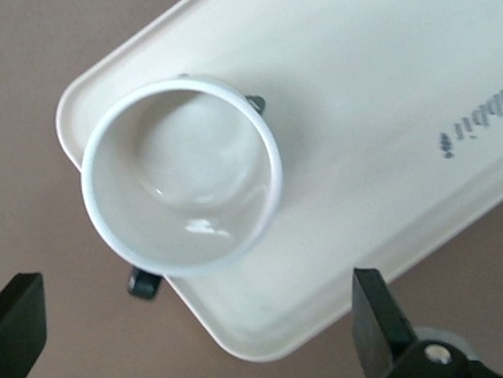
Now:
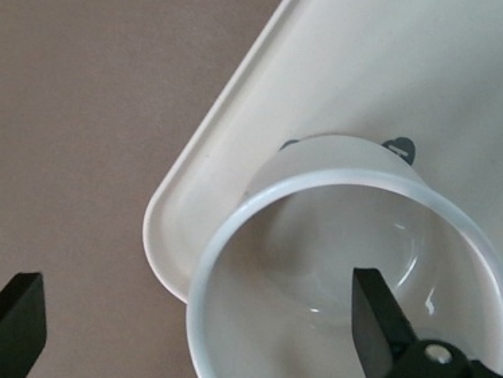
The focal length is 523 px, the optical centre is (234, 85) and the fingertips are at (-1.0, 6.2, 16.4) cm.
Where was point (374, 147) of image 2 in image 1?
[240, 94]
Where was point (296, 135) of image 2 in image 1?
[189, 71]
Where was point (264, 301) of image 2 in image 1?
[131, 179]
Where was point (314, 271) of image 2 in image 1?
[169, 166]
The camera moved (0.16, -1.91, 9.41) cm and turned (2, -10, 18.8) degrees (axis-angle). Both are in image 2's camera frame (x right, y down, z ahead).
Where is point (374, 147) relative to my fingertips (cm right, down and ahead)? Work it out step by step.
Same point in image 1: (240, 94)
Lens distortion: small
Corrected for the turn = (240, 94) rotated by (-2, 10, -18.8) degrees = (336, 95)
Parallax in y = 95 - 147 = -52 px
Pixels from centre = 95 - 85 = 10 px
Depth = (focal length * move down - pixels from centre * move ahead) / parallax = (523 * (-1.91) - 10 * 9.41) / (-52) = (-998.93 - 94.1) / (-52) = -1093.03 / (-52) = 21.0 cm
Right of the camera = (x - centre x) * depth / focal length = (374 - 234) * 21.0 / 523 = 5.6 cm
Down from the camera = (y - centre y) * depth / focal length = (147 - 85) * 21.0 / 523 = 2.5 cm
Offset = (right, down, depth) - fingertips = (5.6, 2.5, 21.0) - (-1.0, 6.2, 16.4) = (6.6, -3.7, 4.6) cm
Between the fingers? no
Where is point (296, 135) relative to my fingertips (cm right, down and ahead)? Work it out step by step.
Same point in image 1: (189, 71)
Lens distortion: small
Corrected for the turn = (189, 71) rotated by (-2, 10, -18.8) degrees = (280, 89)
Parallax in y = 89 - 135 = -46 px
Pixels from centre = 89 - 85 = 4 px
Depth = (focal length * move down - pixels from centre * move ahead) / parallax = (523 * (-1.91) - 4 * 9.41) / (-46) = (-998.93 - 37.64) / (-46) = -1036.57 / (-46) = 22.5 cm
Right of the camera = (x - centre x) * depth / focal length = (296 - 234) * 22.5 / 523 = 2.7 cm
Down from the camera = (y - centre y) * depth / focal length = (135 - 85) * 22.5 / 523 = 2.2 cm
Offset = (right, down, depth) - fingertips = (2.7, 2.2, 22.5) - (-1.0, 6.2, 16.4) = (3.7, -4.0, 6.1) cm
Between the fingers? no
